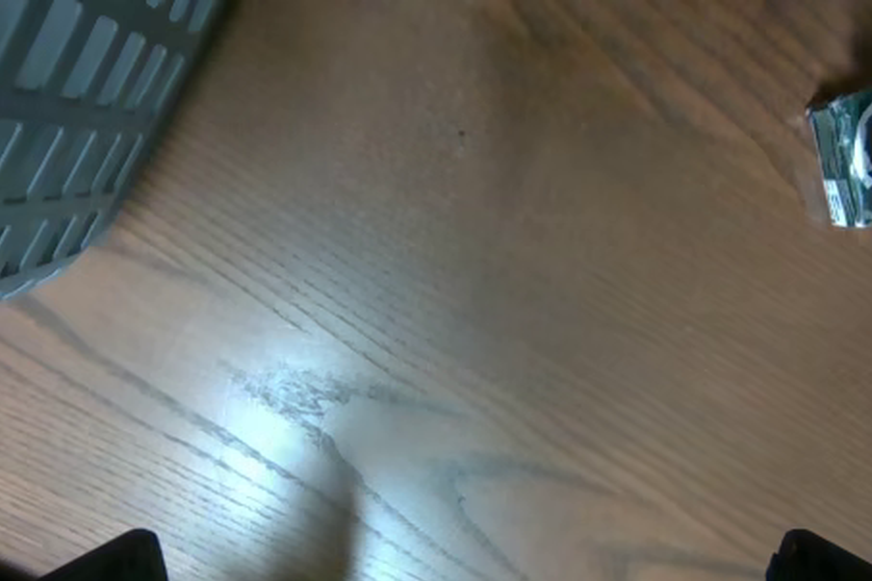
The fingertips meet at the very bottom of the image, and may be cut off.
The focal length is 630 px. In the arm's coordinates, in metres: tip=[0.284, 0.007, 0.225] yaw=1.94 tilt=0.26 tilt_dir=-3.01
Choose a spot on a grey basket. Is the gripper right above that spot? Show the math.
Grey basket: at (10, 93)
Where the gripper would land: (432, 319)
Gap right in the image ≈ -0.112 m
Gap up in the image ≈ 0.083 m
Image right, in the arm's axes = (cos(yaw), sin(yaw)) = (cos(1.94), sin(1.94)) = (-0.361, 0.933)
Image up, in the arm's axes = (-sin(yaw), cos(yaw)) = (-0.933, -0.361)
Move = gap right * image right + gap up * image up = -0.112 * (-0.361, 0.933) + 0.083 * (-0.933, -0.361) = (-0.037, -0.134) m
Goal = tip + move = (0.284, 0.007) + (-0.037, -0.134) = (0.247, -0.127) m
Distance to move = sqrt((-0.037)^2 + (-0.134)^2) = 0.139 m
Lined up (within 0.02 m)? 0.139 >= 0.02, so no
